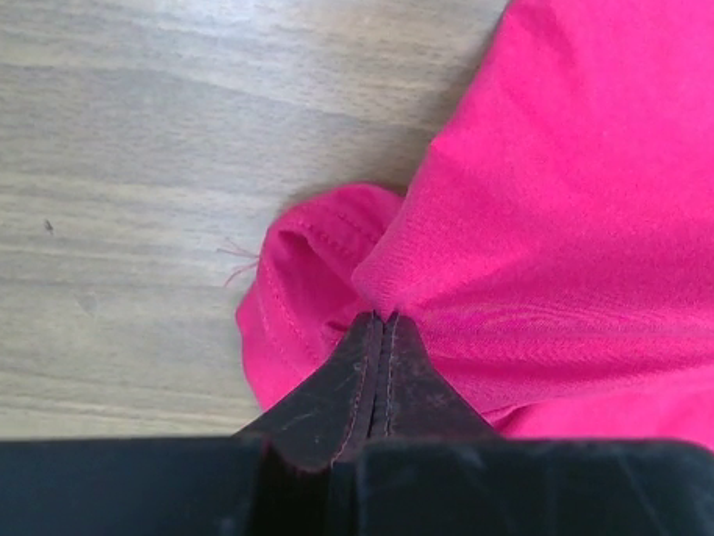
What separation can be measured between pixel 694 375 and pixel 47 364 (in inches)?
8.43

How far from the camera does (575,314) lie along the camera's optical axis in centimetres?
18.1

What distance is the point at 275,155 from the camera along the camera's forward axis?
0.187m

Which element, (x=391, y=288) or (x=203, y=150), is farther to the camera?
(x=203, y=150)

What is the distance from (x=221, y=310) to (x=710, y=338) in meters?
0.158

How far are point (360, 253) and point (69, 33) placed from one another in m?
0.103

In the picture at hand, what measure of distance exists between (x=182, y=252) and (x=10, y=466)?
6.62 inches

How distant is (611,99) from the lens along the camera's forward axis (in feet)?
0.578

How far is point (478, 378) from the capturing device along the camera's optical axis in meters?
0.180

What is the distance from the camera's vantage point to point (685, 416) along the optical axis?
0.691 feet

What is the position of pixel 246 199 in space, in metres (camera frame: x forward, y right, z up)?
(0.192, -0.034, 0.021)

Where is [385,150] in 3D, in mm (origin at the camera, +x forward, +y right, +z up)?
(185, 9, 36)

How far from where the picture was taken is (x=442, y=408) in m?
0.087

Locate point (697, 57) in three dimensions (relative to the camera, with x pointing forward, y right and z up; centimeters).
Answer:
(17.2, 10.1, 6.3)

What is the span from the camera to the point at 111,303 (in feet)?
0.673

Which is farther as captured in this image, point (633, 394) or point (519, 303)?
point (633, 394)

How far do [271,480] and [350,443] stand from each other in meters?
0.035

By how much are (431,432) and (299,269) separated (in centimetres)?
11.7

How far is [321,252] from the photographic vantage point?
0.188 meters

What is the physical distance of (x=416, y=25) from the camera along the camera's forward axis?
17.2cm
